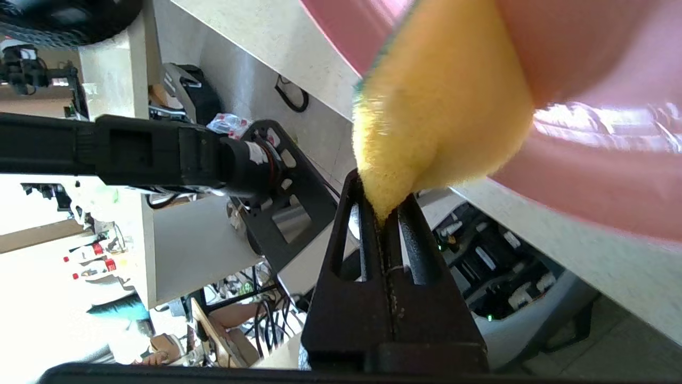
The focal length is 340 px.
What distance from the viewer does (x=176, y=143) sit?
1.290 feet

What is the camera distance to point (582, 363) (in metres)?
1.082

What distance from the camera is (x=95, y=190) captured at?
1310 mm

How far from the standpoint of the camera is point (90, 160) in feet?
1.092

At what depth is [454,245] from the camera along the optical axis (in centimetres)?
104.2

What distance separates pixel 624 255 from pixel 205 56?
2.488 m

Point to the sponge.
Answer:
(437,106)

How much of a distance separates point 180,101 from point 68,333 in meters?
2.572

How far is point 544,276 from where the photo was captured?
986 millimetres

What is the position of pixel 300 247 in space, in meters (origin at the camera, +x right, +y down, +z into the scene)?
(-0.061, 0.081, 0.505)

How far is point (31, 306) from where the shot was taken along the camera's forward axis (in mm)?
2782

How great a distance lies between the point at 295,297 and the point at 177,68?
2.231 metres

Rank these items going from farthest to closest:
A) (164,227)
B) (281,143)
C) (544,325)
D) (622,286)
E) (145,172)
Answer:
(164,227) → (544,325) → (281,143) → (145,172) → (622,286)

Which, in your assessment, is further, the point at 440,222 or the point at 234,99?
the point at 234,99

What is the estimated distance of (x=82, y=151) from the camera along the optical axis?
0.329 m

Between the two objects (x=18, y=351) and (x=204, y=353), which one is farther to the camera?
(x=18, y=351)

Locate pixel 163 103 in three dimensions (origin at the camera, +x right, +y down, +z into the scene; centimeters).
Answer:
(-115.6, -57.3, 221.1)

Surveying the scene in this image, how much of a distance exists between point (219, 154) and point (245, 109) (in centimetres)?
172.9
